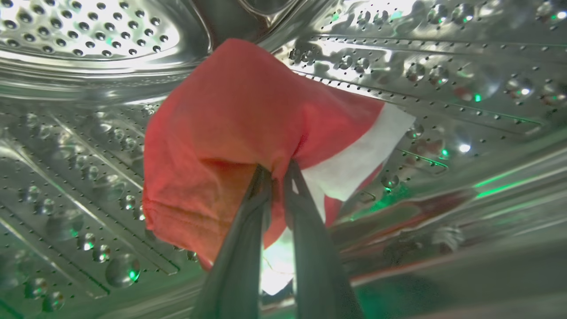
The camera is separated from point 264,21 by 282 mm.
